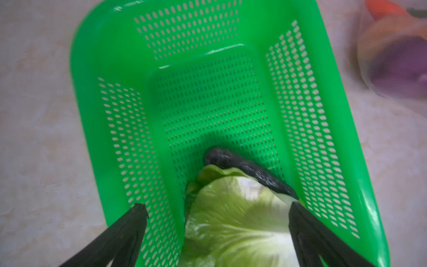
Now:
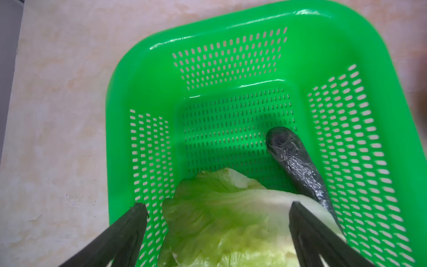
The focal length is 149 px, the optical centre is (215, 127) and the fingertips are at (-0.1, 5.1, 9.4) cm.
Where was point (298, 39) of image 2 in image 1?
[250, 1]
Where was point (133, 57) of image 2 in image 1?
[92, 22]
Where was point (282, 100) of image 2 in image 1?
[246, 65]
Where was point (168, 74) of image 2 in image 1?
[133, 42]
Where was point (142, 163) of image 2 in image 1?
[122, 142]
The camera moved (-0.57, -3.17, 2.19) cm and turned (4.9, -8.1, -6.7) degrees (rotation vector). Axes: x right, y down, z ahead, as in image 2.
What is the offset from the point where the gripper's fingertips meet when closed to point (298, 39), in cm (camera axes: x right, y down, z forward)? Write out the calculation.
In image 1: (250, 1)
Lens distortion: small, but non-square pixels can throw off triangulation
Estimated depth ~ 16.8 cm
Right of the camera ~ 9.3 cm
Down from the camera ~ -9.2 cm
Offset = (right, down, depth) - fingertips = (9.3, -9.2, 16.8) - (-0.1, 5.1, 9.4) = (9.4, -14.3, 7.4) cm
Between the fingers? no
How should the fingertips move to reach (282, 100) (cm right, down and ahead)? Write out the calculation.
In image 1: (246, 65)
Lens distortion: small, but non-square pixels can throw off triangulation
Estimated depth ~ 22.5 cm
Right of the camera ~ 10.1 cm
Down from the camera ~ -3.7 cm
Offset = (right, down, depth) - fingertips = (10.1, -3.7, 22.5) - (-0.1, 5.1, 9.4) = (10.2, -8.8, 13.1) cm
Between the fingers? no
